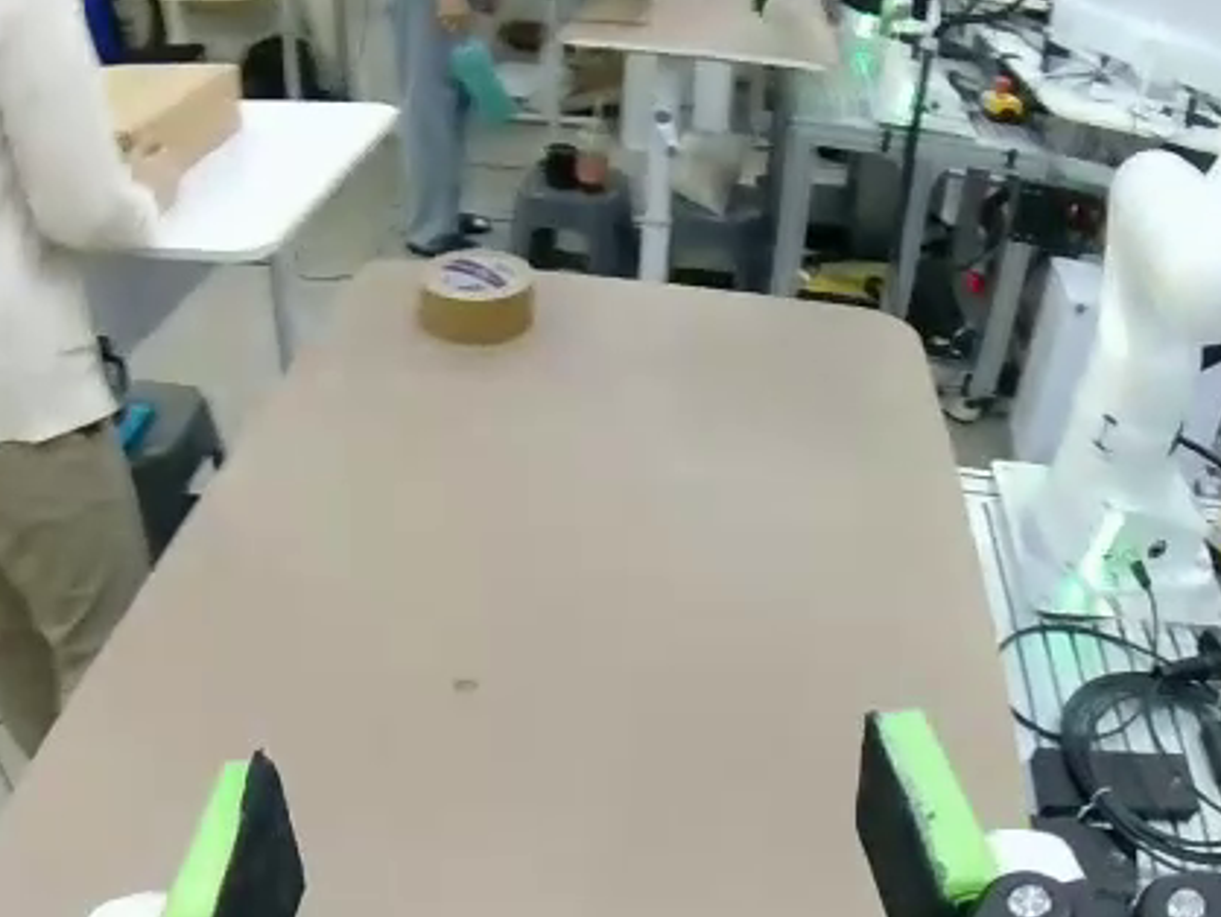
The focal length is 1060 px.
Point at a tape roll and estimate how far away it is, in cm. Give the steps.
Position in the image: (474, 296)
Edges: (419, 296), (533, 296)
Size in pixels = 533 - 419 = 114 px
Real size ≈ 10.7 cm
Distance = focal length · real size / size in pixels = 1060 · 10.7 / 114 = 99.5 cm
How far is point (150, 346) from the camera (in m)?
2.67
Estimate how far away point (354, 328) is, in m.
1.02
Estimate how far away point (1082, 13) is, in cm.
200.0
